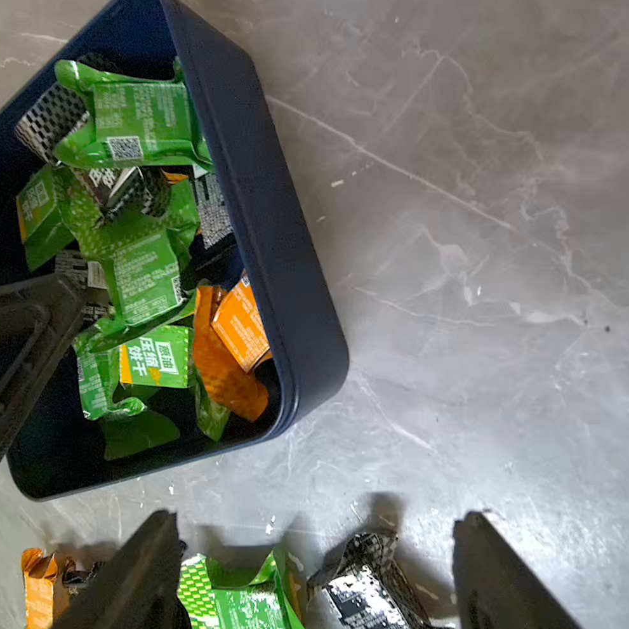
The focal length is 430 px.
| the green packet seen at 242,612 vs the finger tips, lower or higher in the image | lower |
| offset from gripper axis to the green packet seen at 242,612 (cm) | left: 3, down: 15 |
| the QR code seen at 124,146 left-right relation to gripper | left |
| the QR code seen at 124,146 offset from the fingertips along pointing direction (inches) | 6 |
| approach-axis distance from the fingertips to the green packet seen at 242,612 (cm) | 7 |
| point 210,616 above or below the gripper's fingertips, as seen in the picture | below |
